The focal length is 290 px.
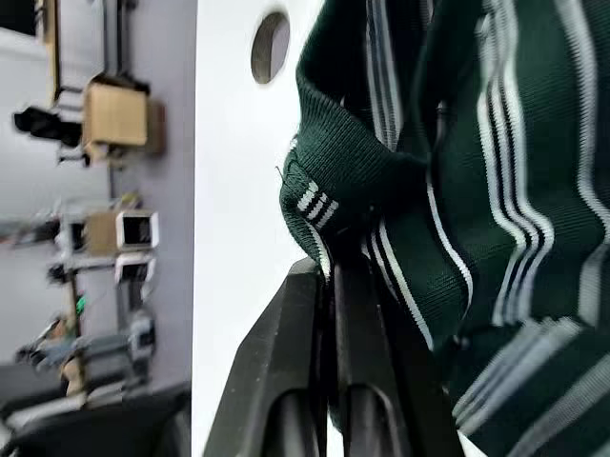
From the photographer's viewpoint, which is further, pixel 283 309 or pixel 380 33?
pixel 380 33

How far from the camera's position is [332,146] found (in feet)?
0.230

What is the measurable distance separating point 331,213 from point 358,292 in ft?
0.075

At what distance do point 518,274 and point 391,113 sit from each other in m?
0.064

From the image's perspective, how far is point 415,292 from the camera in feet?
0.275

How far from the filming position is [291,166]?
7.4 cm

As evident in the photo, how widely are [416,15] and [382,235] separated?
72 mm

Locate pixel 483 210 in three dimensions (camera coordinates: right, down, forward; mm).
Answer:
(49, -10, 84)

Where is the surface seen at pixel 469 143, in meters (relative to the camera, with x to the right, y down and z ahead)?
(0.043, -0.029, 0.082)

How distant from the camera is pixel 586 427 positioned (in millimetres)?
90

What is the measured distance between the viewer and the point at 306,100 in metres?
0.074

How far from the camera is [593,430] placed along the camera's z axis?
0.091 meters

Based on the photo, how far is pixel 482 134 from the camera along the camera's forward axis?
8.0cm

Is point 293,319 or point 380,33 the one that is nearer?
point 293,319

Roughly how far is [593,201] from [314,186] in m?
0.073

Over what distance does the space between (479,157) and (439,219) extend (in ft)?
0.065

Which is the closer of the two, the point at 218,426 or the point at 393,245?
the point at 218,426

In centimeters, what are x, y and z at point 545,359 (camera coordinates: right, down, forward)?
(7.3, 3.7, 9.2)

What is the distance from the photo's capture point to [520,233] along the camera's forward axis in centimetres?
8.1

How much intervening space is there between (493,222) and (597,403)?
6.8 cm

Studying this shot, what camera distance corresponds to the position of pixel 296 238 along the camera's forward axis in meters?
0.082
